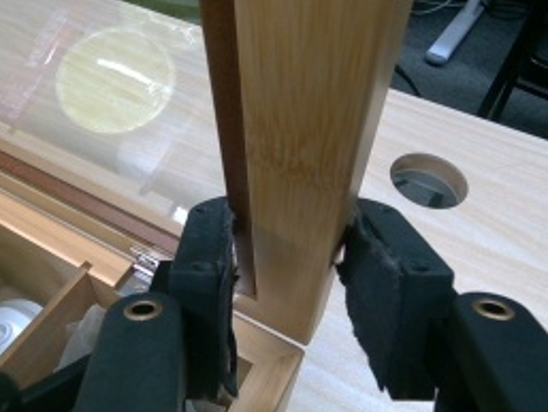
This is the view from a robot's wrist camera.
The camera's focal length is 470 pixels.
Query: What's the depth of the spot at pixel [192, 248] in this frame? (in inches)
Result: 3.1 in
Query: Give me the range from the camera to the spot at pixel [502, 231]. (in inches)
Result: 11.2 in
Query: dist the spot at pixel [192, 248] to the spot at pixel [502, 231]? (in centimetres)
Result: 25.6 cm
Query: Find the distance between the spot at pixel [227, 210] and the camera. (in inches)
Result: 3.7 in
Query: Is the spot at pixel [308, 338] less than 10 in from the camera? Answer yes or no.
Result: yes
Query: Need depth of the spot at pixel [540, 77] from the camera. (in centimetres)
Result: 87.6 cm
